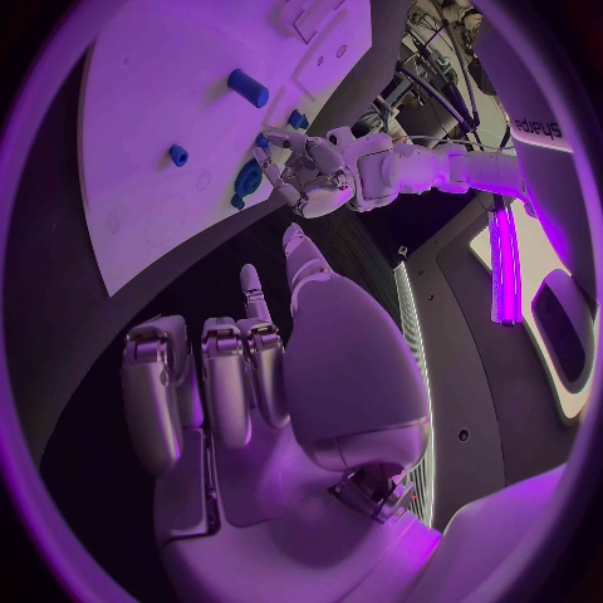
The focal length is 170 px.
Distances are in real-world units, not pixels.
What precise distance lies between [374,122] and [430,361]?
2137 mm

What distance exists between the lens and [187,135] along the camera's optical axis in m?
0.105

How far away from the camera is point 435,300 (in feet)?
6.171

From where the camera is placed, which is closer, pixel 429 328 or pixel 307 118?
pixel 307 118

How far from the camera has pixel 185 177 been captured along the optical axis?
0.471ft

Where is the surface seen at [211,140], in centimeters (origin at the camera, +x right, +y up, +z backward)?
(-9.1, 13.7, -13.6)

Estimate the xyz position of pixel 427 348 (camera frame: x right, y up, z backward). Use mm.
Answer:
(1641, -485, -1709)

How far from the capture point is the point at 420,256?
2.456 m

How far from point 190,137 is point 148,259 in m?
0.140

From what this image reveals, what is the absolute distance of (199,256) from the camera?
12.37 inches

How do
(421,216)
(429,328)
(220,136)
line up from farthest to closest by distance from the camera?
(421,216) > (429,328) > (220,136)

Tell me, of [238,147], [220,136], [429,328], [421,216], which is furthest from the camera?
[421,216]

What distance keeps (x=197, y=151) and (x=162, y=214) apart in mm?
70

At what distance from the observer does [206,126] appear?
0.382 feet

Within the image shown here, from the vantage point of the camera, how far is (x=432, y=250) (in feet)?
7.354

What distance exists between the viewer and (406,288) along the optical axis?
246.9 cm

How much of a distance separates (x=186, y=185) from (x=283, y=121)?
6.52 inches

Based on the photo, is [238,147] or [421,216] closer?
[238,147]

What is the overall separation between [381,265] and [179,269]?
2.622 meters

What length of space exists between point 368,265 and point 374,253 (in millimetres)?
496

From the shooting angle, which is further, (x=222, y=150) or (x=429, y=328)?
(x=429, y=328)

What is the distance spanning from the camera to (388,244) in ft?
8.891

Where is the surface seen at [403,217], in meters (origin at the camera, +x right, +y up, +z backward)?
(1.814, 1.118, -2.396)
